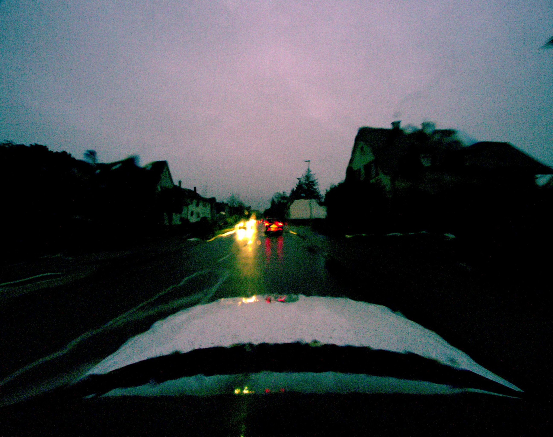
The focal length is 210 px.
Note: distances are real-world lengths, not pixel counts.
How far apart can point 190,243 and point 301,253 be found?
969cm

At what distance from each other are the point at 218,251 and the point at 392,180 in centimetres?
1449

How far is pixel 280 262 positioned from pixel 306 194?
187ft

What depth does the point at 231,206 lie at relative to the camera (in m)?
69.1

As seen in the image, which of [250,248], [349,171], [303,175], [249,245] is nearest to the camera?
[250,248]

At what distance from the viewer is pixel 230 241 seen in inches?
604

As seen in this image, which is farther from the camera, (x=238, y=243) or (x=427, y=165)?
(x=427, y=165)

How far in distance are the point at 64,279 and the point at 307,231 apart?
1842cm

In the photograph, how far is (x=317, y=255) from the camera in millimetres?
8557

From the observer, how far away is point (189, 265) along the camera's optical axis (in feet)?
24.5

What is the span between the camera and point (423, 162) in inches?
676

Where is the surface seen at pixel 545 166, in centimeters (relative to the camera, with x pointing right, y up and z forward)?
(2462, 466, 1920)

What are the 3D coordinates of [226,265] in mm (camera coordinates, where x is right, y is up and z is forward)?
(-1840, -1621, 7015)

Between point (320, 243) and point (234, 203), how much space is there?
60043mm

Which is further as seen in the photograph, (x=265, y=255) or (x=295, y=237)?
(x=295, y=237)

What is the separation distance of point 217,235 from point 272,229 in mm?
6002

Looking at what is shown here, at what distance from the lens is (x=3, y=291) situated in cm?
482

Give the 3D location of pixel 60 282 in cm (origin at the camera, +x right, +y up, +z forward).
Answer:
(-624, -183, 587)

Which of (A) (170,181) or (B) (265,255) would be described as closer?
(B) (265,255)

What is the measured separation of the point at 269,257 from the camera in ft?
26.8

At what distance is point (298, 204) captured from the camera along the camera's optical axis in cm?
6214

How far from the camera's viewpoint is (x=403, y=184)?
1680 centimetres

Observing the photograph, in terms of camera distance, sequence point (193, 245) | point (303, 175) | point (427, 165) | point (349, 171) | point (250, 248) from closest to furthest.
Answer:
point (250, 248) → point (193, 245) → point (427, 165) → point (349, 171) → point (303, 175)
